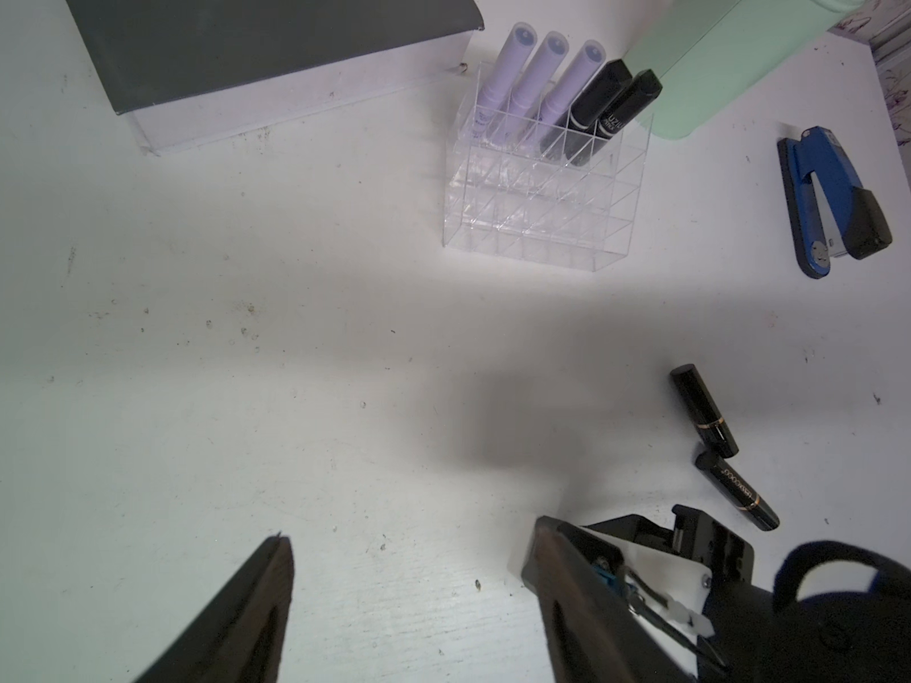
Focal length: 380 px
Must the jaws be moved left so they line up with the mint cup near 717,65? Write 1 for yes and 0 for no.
0
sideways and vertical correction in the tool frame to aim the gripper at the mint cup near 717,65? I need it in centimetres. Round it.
To center the mint cup near 717,65 on the tool axis, the gripper moves 26 cm to the right and 13 cm up.
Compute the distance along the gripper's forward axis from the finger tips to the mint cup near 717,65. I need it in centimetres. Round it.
The fingertips would draw even with the mint cup near 717,65 after a forward move of 33 cm.
